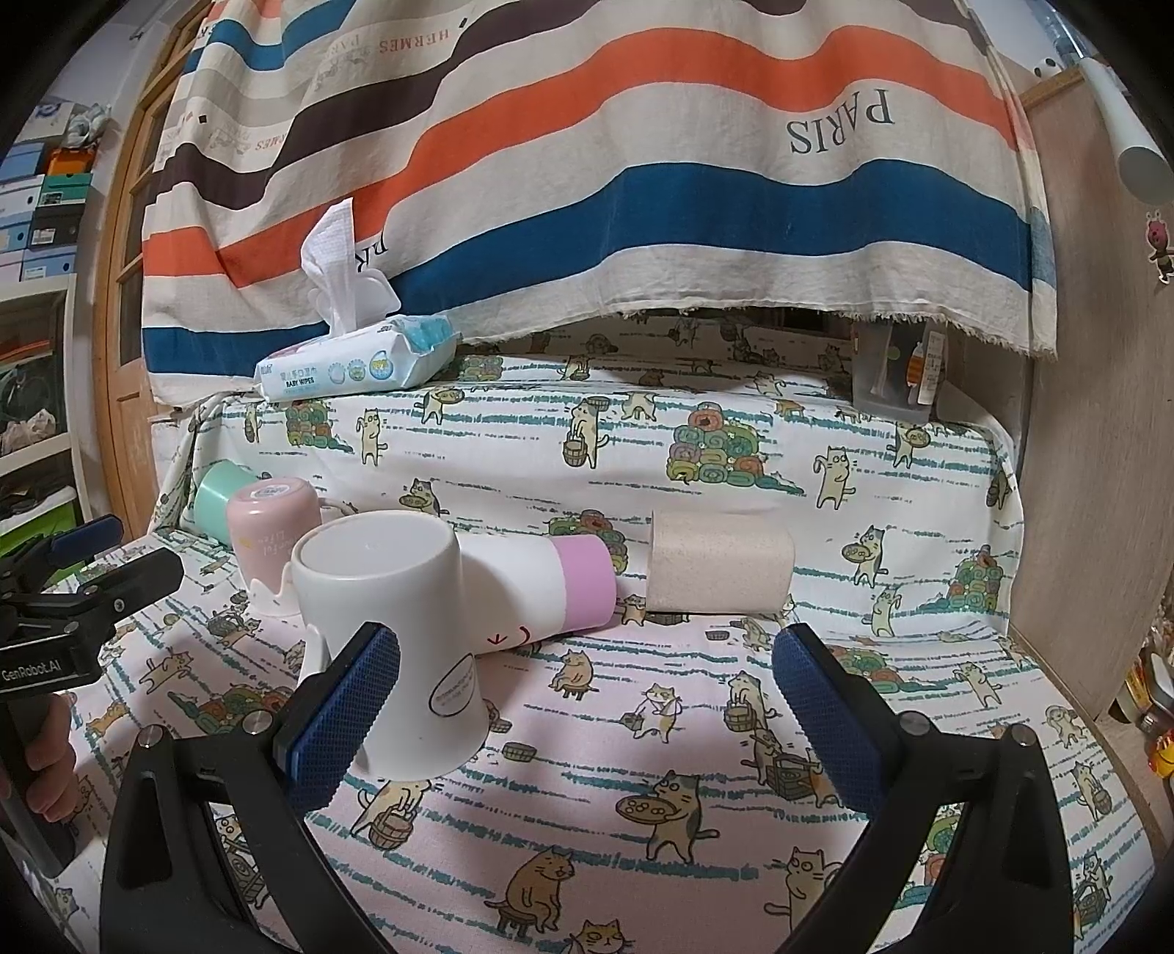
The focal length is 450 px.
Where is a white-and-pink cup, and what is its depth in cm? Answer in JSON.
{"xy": [544, 589], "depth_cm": 24.9}
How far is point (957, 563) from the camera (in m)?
0.312
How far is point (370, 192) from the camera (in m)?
0.378
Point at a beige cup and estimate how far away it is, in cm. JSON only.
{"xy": [719, 562], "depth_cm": 29.5}
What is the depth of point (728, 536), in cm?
30.0
